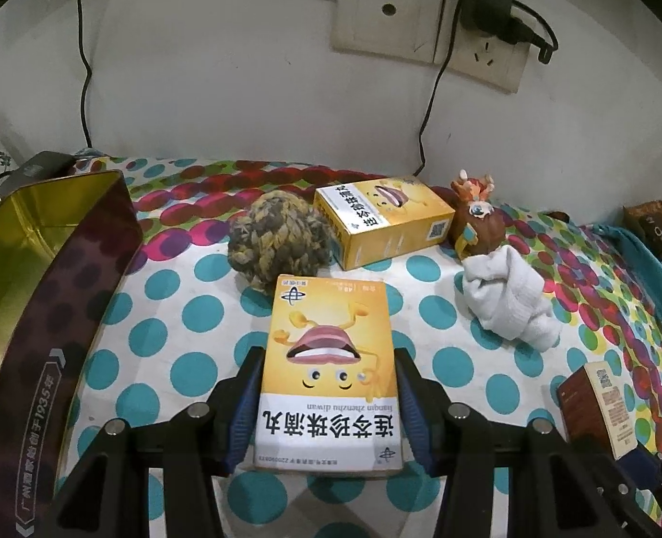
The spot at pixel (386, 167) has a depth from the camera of 27.3 centimetres.
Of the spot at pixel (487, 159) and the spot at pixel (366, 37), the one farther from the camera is the spot at pixel (487, 159).
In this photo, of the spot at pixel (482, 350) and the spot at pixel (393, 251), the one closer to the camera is the spot at pixel (482, 350).
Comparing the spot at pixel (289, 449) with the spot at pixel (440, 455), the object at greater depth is the spot at pixel (289, 449).
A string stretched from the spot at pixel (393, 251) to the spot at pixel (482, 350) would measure 8.4 centimetres.
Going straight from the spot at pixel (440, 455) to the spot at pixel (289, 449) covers 5.0 centimetres.
